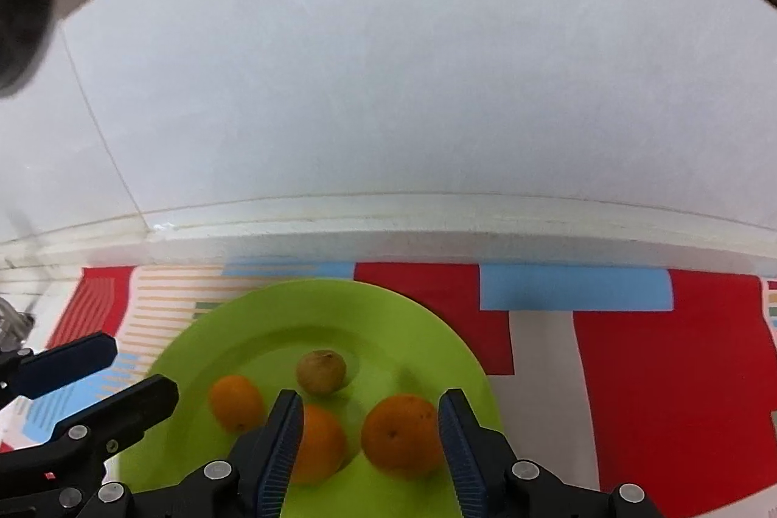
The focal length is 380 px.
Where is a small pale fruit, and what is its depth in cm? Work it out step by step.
Location: (322, 369)
Edges: (296, 372), (346, 372)
Size in the image = 346 - 296 = 50 px
Real size: about 2.8 cm
Distance from the camera = focal length * real size / size in the image = 380 * 2.8 / 50 = 21.3 cm
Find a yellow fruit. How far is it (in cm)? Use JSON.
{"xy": [238, 408], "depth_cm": 18.6}
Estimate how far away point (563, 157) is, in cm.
20.0
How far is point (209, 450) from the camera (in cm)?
19.3
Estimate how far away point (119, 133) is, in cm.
21.4
